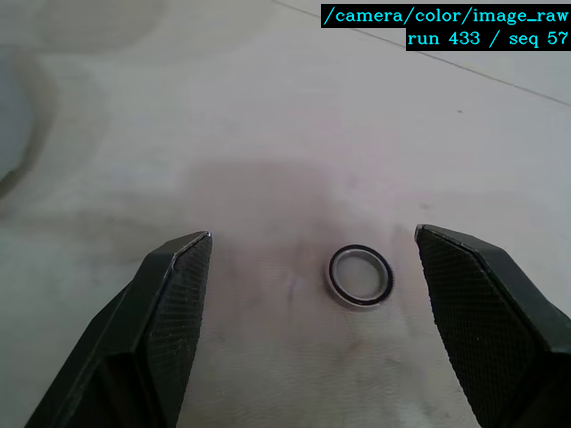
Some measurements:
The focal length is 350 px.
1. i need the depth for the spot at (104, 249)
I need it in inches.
approx. 4 inches
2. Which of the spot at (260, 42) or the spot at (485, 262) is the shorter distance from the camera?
the spot at (485, 262)
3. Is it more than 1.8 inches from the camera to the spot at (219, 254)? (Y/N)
Y
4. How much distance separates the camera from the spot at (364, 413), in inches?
approx. 4 inches
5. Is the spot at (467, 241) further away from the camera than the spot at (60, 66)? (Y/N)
N
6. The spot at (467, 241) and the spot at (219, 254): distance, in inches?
approx. 3 inches
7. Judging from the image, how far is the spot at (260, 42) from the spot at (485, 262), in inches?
approx. 6 inches
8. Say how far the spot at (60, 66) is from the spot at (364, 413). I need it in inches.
approx. 7 inches
